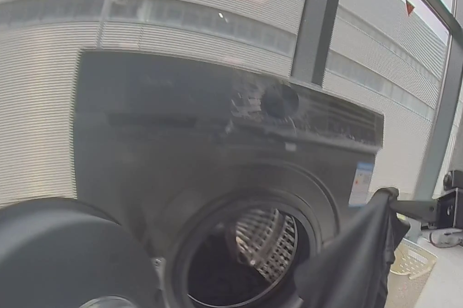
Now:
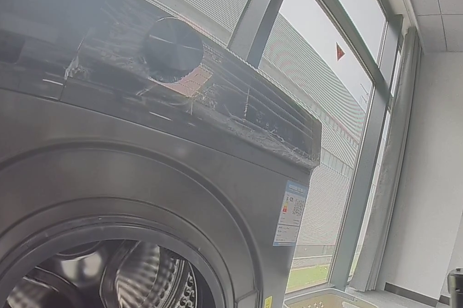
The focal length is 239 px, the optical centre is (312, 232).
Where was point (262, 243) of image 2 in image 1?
[341, 205]
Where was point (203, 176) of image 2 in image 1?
[303, 169]
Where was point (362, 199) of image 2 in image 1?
[439, 151]
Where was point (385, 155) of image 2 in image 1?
out of view
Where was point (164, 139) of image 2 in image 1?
[281, 153]
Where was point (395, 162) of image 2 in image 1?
out of view
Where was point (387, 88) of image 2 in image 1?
out of view
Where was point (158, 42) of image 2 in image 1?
[269, 98]
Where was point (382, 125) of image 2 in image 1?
[461, 72]
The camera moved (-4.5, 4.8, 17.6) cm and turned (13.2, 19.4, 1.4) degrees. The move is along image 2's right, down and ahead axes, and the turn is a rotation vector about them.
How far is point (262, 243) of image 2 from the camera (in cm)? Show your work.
In image 1: (341, 205)
Lens distortion: small
With the camera's turn undone = (341, 205) rotated by (-13.2, -19.4, -1.4) degrees = (259, 261)
Parallax in y = 261 - 243 = 18 px
Pixels from centre = 261 - 232 = 29 px
Depth = (focal length * move down - pixels from centre * move ahead) / parallax = (239 * 4.8 - 29 * 17.6) / 18 = (1147.2 - 510.4) / 18 = 636.8 / 18 = 35.4 cm
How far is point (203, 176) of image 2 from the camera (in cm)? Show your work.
In image 1: (303, 169)
Lens distortion: too large to triangulate
Depth ~ 25.1 cm
